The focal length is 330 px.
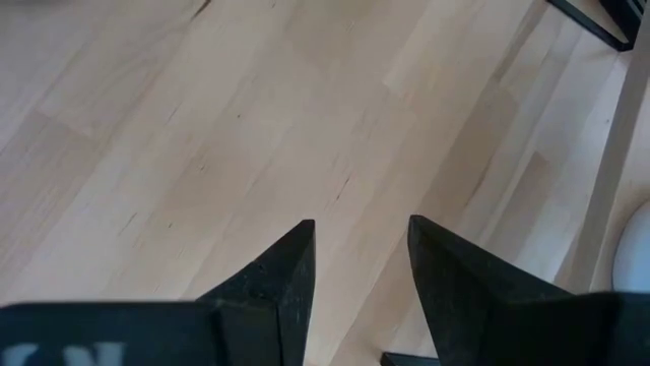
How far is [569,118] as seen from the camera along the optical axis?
14.19 inches

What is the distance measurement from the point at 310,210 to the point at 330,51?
130 mm

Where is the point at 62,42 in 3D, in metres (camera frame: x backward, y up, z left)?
(-0.204, 0.088, 0.164)

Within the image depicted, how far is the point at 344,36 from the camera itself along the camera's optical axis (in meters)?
0.268

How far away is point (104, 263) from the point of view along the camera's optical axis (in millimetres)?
219

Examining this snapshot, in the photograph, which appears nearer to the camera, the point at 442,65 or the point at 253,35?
the point at 253,35

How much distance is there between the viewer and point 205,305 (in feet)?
0.117

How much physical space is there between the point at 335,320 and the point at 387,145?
15.7 cm

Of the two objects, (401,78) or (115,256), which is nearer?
(115,256)

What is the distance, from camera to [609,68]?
376mm

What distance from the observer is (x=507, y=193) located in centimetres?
33.8

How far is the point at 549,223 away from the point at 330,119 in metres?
0.279

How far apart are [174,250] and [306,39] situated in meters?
0.187

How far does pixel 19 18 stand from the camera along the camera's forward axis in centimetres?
19.6

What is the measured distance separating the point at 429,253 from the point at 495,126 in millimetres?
289

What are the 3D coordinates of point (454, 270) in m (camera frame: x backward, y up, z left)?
(-0.074, -0.020, -0.029)

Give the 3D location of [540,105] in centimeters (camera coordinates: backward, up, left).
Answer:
(-34.5, 8.2, -23.0)

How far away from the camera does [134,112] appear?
22.0 centimetres

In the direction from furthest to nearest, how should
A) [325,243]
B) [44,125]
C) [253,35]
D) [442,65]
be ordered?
[442,65], [325,243], [253,35], [44,125]

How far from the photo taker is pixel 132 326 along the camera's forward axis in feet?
0.118

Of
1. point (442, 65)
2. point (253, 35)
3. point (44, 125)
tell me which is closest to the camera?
point (44, 125)

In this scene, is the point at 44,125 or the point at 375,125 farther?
the point at 375,125

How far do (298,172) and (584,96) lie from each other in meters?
0.342
